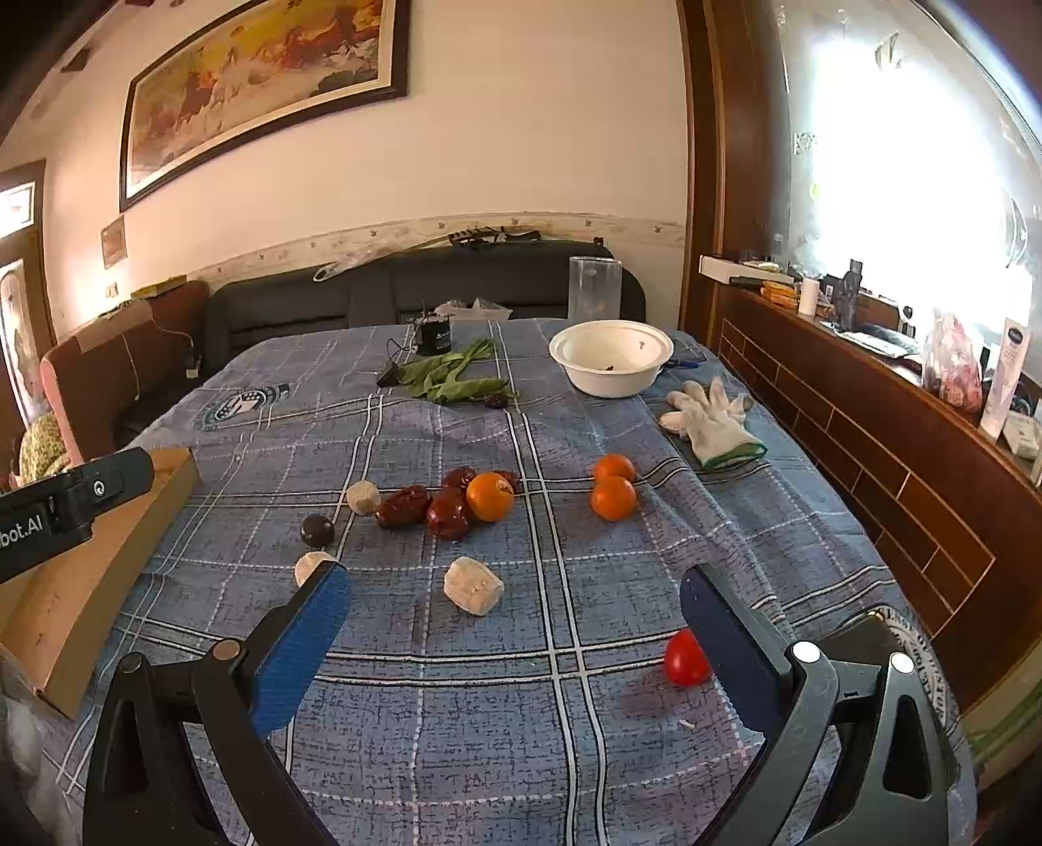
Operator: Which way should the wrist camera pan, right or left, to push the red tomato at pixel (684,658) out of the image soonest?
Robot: left
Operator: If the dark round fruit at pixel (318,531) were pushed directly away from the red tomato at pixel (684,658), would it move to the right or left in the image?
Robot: left
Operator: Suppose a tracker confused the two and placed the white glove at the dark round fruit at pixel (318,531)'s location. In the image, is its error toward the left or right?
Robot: left
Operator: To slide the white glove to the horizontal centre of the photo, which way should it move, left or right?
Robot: left
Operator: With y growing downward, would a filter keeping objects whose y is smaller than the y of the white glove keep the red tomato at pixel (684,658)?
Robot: no
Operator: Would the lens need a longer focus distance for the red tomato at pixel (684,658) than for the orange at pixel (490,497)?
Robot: no
